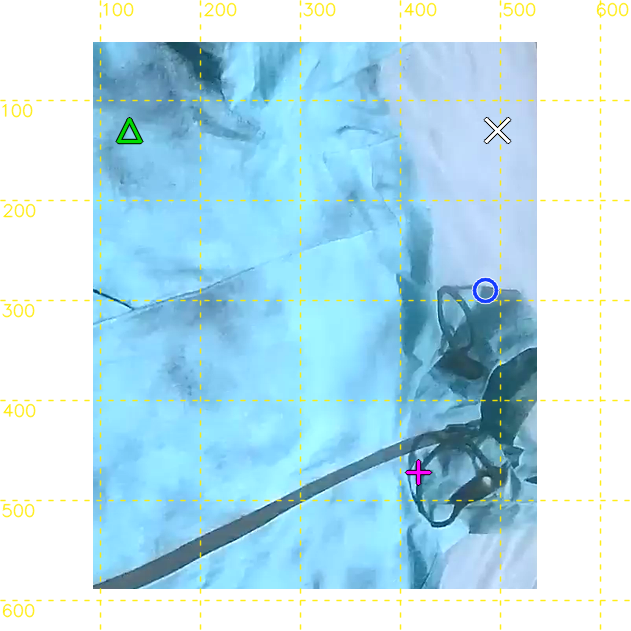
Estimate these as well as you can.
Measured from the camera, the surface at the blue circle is 70 cm away.
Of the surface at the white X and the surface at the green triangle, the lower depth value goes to the surface at the green triangle.
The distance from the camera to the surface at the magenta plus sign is 56 cm.
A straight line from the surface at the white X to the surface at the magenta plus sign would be 55 cm long.
